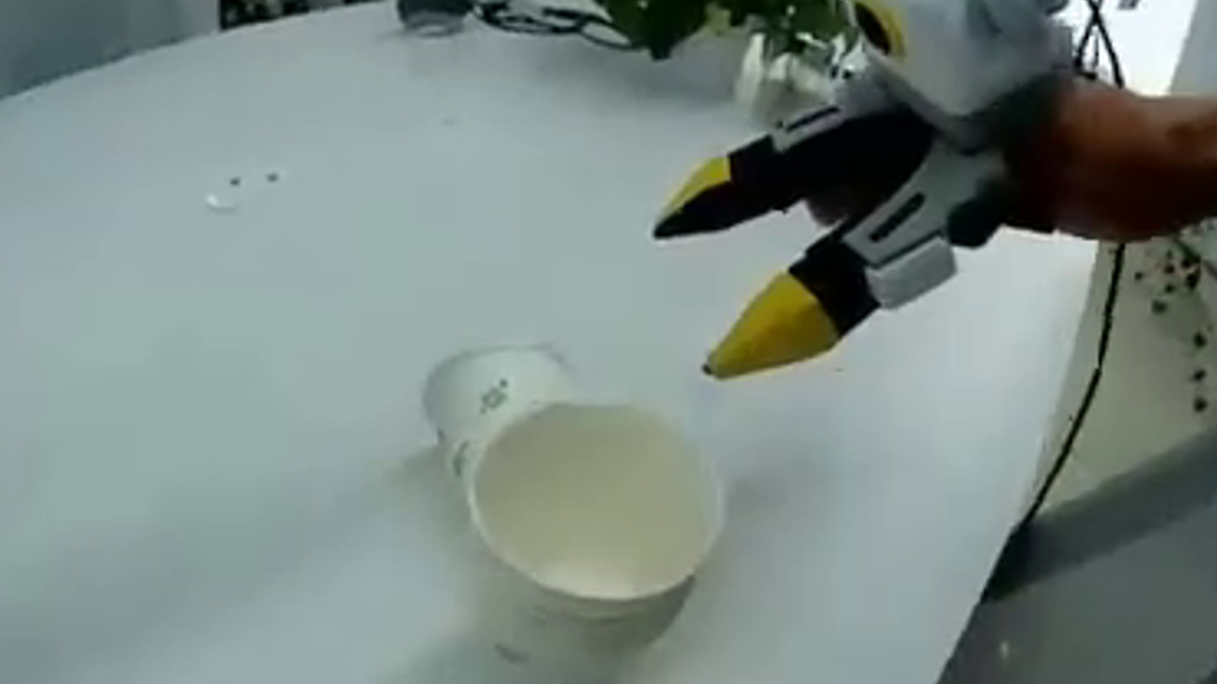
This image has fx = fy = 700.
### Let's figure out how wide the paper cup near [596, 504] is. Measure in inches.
Approximately 3.3in

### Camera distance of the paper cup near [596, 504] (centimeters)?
Approximately 21.3cm

